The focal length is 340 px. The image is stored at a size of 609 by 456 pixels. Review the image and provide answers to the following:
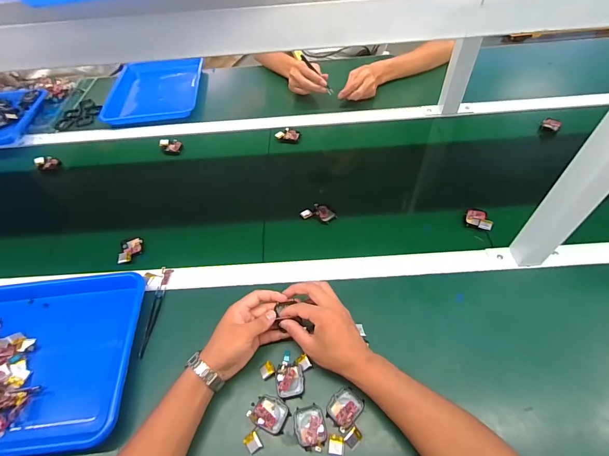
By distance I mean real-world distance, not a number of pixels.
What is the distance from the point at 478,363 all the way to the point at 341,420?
21.0 cm

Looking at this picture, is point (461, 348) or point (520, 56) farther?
point (520, 56)

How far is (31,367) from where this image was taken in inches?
19.49

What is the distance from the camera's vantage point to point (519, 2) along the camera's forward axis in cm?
29.2

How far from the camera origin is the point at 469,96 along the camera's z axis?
114.7cm

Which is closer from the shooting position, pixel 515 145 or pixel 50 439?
pixel 50 439

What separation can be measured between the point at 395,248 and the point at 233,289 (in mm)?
298

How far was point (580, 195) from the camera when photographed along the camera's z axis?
431 mm

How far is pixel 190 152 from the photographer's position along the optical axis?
80.0 centimetres

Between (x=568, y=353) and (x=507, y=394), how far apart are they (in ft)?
0.35

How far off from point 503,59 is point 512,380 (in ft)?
3.13

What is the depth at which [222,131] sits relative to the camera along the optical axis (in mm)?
814

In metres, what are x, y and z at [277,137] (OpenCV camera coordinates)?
(-0.064, -0.212, 0.790)

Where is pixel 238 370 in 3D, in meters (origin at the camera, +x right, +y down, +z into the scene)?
(-0.091, 0.195, 0.464)

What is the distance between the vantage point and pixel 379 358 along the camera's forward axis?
0.44 meters

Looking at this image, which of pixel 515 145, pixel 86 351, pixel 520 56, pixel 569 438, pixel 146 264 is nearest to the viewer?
pixel 569 438

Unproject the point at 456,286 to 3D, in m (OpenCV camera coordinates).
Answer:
(0.242, 0.093, 0.537)

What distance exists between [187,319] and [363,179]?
3.146 feet

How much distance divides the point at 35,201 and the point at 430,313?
837 millimetres

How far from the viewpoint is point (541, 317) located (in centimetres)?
49.1

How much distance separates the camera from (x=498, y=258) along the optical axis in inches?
22.31

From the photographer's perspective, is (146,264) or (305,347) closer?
(305,347)

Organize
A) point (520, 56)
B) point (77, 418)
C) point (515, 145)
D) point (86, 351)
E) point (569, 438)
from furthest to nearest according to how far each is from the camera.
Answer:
1. point (520, 56)
2. point (515, 145)
3. point (86, 351)
4. point (77, 418)
5. point (569, 438)
